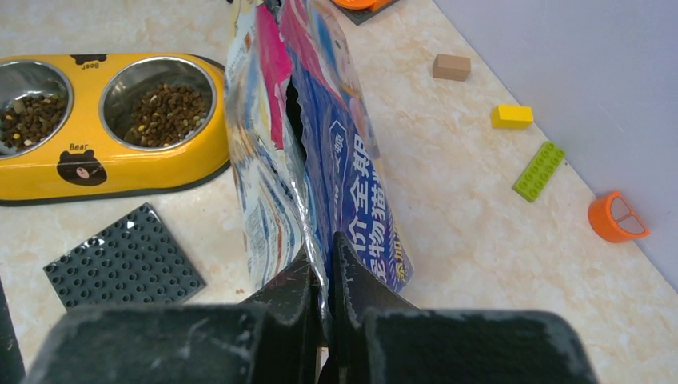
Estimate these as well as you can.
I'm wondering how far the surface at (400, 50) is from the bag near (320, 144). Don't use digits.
Four hundred sixty-one millimetres.
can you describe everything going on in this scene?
a dark gripper is holding a shiny plastic bag with blue, pink and white printing over a light marbled floor. on the left there's a yellow double pet bowl with brown kibble in it, and a dark studded plate lies in front of it. over on the right, a few small blocks and a round orange object sit near a pale wall.
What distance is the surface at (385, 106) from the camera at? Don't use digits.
Five hundred three millimetres.
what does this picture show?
a gripper holding a printed plastic bag above a floor with a pet food bowl and some small toy-like blocks around.
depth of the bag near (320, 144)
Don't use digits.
One hundred forty-three millimetres.
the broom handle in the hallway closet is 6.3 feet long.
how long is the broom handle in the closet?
it's 6.3 feet long.
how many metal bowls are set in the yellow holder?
two
